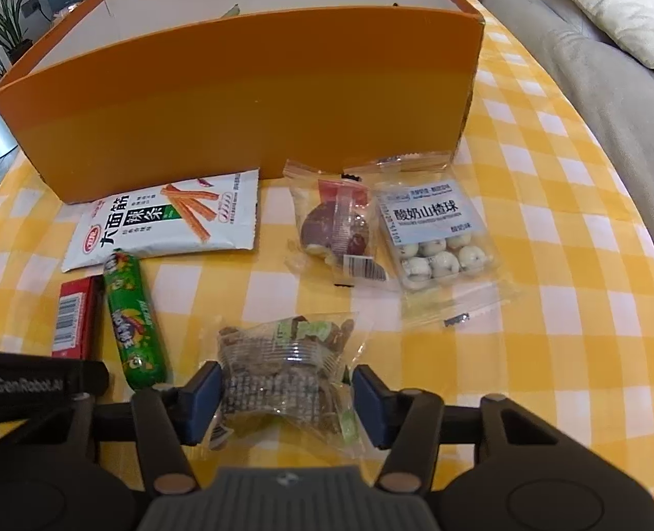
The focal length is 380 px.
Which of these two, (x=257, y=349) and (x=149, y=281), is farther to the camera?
(x=149, y=281)

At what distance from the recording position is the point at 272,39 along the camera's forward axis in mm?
165

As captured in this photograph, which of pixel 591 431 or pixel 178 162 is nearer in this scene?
pixel 591 431

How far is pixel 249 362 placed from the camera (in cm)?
13.8

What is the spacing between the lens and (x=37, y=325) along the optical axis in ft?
0.624

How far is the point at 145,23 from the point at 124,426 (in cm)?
39.6

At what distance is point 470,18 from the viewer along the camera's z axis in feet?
0.517

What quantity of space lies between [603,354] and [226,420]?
204 millimetres

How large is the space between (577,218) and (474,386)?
5.91 inches

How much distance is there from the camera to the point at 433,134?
0.738 ft

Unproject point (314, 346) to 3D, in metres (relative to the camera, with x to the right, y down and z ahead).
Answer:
(-0.005, 0.030, 0.143)

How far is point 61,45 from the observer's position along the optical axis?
0.719 feet

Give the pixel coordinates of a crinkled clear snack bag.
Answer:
[289, 372]

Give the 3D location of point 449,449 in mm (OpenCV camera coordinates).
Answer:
(58, 82, 155)

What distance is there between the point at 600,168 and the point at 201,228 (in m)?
0.319

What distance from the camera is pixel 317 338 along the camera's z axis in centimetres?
14.5

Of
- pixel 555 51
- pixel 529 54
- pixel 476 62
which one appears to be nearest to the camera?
pixel 476 62

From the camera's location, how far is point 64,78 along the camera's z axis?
0.158m
